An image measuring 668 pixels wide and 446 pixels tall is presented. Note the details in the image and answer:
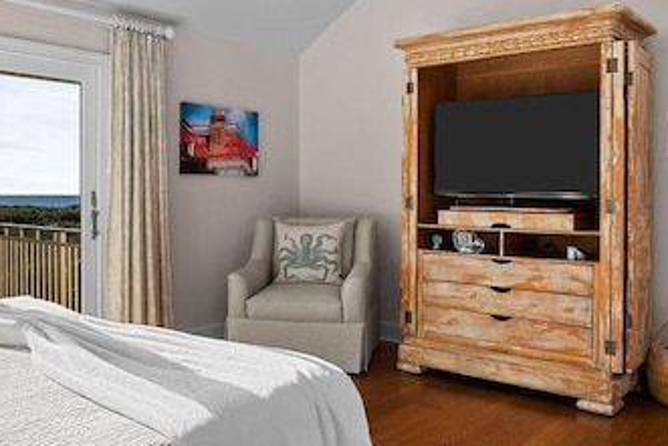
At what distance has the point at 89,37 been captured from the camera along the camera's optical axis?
399cm

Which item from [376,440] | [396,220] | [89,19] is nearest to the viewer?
[376,440]

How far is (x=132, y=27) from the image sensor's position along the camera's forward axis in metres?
4.11

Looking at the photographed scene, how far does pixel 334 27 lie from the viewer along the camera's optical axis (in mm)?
5255

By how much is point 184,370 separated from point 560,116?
9.71 ft

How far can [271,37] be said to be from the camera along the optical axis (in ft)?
16.6

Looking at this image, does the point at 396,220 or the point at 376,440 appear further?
the point at 396,220

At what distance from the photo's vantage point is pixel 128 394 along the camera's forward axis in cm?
152

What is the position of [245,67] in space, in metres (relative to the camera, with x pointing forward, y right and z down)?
(5.00, -0.65, -1.13)

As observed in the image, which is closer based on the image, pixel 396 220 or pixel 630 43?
pixel 630 43

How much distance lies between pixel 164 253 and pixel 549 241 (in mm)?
2339

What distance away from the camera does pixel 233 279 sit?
170 inches

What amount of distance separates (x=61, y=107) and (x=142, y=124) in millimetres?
488

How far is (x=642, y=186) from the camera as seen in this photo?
389 cm

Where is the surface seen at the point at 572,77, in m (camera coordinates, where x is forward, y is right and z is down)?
(4.34, 1.41, -0.88)

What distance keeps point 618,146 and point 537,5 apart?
3.90 feet

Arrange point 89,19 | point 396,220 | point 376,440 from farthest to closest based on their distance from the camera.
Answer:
point 396,220 > point 89,19 > point 376,440

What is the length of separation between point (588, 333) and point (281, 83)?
9.17 feet

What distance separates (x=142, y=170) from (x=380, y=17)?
82.0 inches

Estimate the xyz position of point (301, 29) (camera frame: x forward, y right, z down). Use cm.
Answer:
(515, -25, -145)

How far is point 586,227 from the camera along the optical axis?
418 cm

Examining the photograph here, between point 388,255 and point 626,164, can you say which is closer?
point 626,164

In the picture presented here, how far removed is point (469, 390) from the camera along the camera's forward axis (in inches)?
160
